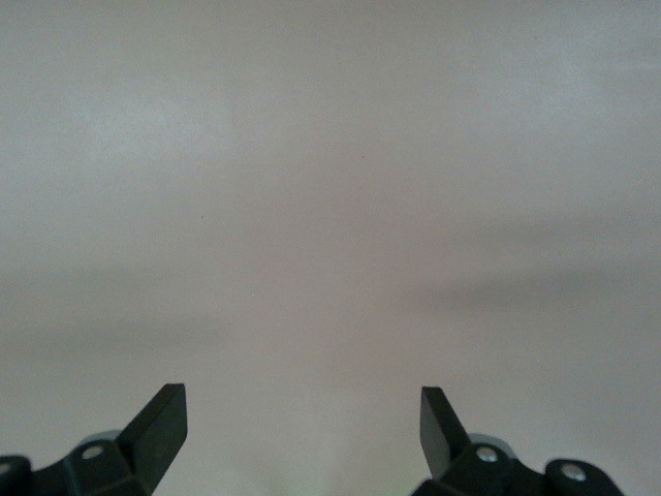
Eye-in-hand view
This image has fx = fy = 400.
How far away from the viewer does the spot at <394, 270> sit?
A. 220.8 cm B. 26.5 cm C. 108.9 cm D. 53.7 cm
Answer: D. 53.7 cm
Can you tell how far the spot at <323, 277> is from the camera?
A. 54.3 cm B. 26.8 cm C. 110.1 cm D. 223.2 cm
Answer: A. 54.3 cm
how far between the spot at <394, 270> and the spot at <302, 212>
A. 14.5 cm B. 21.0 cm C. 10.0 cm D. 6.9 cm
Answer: A. 14.5 cm
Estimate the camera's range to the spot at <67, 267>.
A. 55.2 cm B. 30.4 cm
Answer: A. 55.2 cm
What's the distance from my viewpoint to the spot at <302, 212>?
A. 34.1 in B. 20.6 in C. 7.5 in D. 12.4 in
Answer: B. 20.6 in
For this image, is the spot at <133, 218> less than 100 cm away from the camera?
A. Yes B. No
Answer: A. Yes
